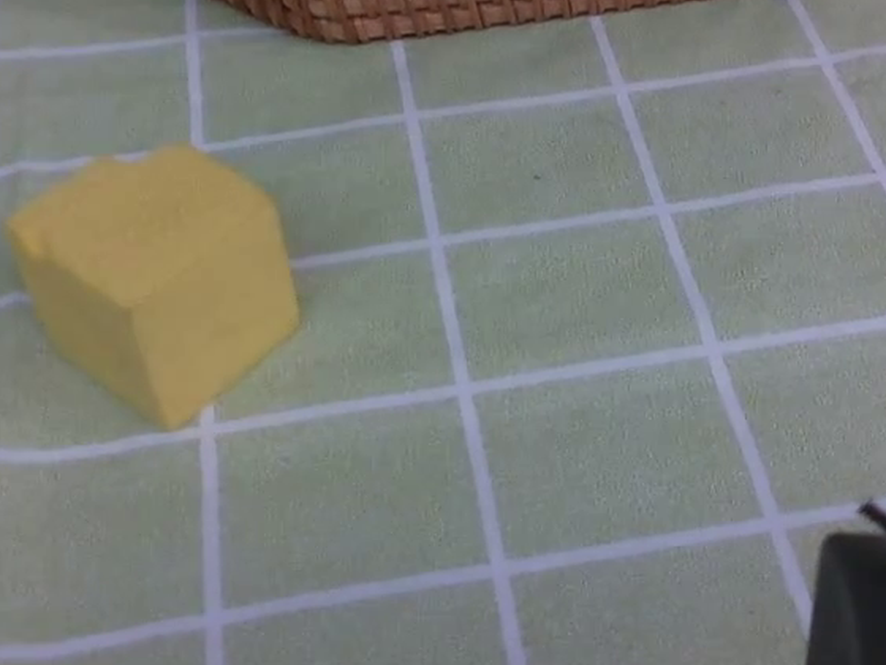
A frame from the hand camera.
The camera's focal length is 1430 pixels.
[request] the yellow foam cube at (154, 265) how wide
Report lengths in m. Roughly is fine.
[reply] 0.05 meters
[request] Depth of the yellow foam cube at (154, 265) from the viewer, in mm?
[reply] 245 millimeters
